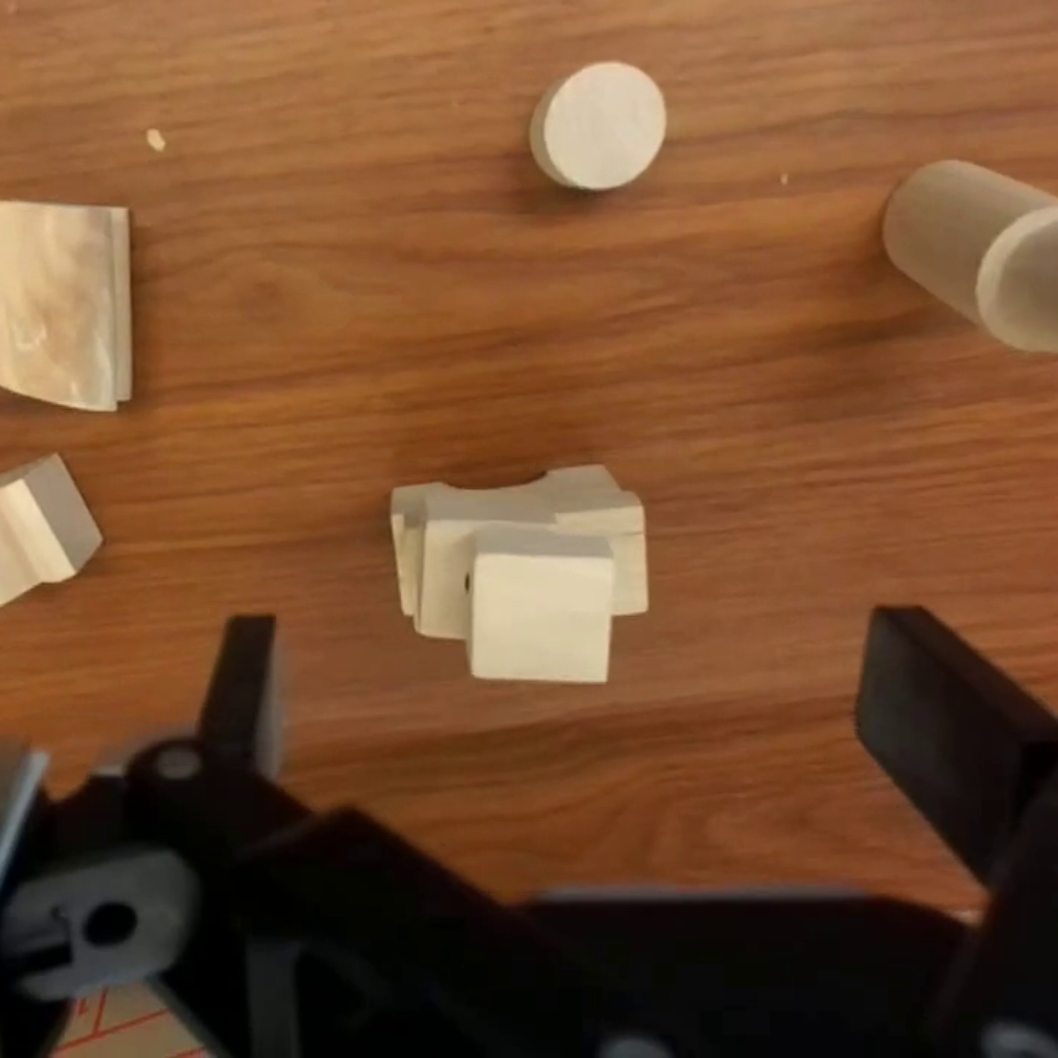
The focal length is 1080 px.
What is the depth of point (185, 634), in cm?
33.7
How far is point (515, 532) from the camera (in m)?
0.241
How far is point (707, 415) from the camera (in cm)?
30.9
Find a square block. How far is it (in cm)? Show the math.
Pixel: (541, 567)
Edges: (538, 679), (545, 529)
Apparent size = √((545 - 538)² + (679 - 529)²) = 150 px
True size ≈ 3.3 cm
Distance = focal length × true size / apparent size = 1080 × 3.3 / 150 = 23.8 cm
